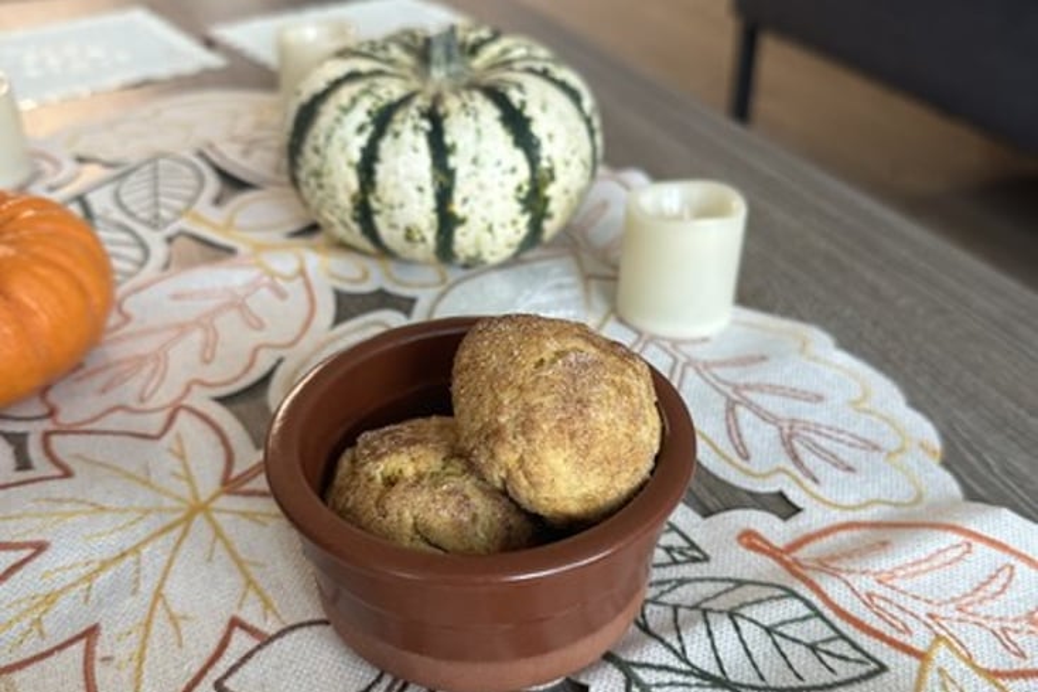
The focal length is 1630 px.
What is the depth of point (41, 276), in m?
0.55
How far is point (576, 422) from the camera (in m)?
0.44
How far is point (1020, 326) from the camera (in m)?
0.62
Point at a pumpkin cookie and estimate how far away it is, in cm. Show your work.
Position in the image: (424, 493)
Endpoints: (341, 459), (535, 538)
Size in the image = √((535 - 341)² + (538 - 459)²) = 209 px
Real size ≈ 5.8 cm
Depth = focal length · real size / size in the image = 1630 · 5.8 / 209 = 45.2 cm
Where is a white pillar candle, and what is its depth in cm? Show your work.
Position in the image: (680, 258)
Endpoints: (665, 336), (696, 180)
Size in the image = √((696 - 665)² + (336 - 180)²) = 159 px
Real size ≈ 5.8 cm
Depth = focal length · real size / size in the image = 1630 · 5.8 / 159 = 59.5 cm
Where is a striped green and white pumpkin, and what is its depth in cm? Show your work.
Position in the image: (443, 145)
Endpoints: (290, 147), (601, 145)
Size in the image = √((601 - 290)² + (147 - 145)²) = 311 px
Real size ≈ 11.8 cm
Depth = focal length · real size / size in the image = 1630 · 11.8 / 311 = 61.8 cm
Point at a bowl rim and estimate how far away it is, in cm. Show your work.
Position in the image: (463, 566)
Endpoints: (263, 464), (679, 503)
Size in the image = √((679 - 263)² + (503 - 464)²) = 418 px
Real size ≈ 11.1 cm
Depth = focal length · real size / size in the image = 1630 · 11.1 / 418 = 43.3 cm
